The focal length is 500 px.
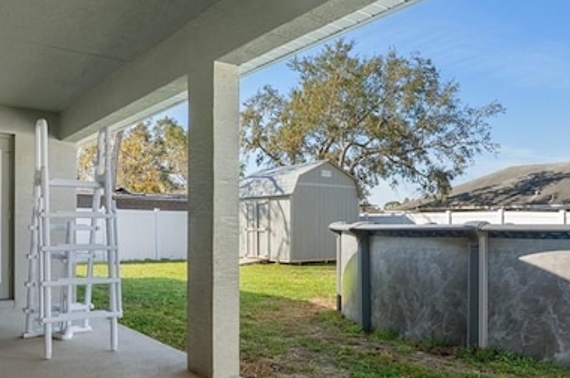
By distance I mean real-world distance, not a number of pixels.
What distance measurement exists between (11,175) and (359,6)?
18.2 ft

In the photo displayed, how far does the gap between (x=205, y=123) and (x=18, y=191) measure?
13.3 feet

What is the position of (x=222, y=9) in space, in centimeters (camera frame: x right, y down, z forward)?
(-40, -116, 340)

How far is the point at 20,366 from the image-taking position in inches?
149

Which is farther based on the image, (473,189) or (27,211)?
(473,189)

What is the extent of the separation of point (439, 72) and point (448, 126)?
2061 mm

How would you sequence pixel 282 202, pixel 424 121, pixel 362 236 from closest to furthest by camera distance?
pixel 362 236
pixel 282 202
pixel 424 121

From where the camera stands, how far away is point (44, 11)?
11.7 feet

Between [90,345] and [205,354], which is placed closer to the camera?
[205,354]

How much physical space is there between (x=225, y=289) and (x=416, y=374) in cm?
169

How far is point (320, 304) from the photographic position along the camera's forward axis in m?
7.39

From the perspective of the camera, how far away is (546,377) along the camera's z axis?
374 cm

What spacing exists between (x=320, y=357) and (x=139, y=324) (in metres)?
2.35

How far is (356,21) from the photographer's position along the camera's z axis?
321cm

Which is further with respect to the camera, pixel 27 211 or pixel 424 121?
pixel 424 121

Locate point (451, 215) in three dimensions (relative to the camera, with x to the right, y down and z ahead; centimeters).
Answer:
(442, 73, 1309)

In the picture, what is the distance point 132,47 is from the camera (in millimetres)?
4245

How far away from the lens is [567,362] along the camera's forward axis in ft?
13.2

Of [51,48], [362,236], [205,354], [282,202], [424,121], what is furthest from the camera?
[424,121]

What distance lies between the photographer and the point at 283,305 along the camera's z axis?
23.8 ft

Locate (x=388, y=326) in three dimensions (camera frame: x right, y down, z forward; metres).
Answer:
(1.13, 1.51, 5.31)

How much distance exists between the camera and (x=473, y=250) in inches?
180

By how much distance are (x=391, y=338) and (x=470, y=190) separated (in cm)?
1639
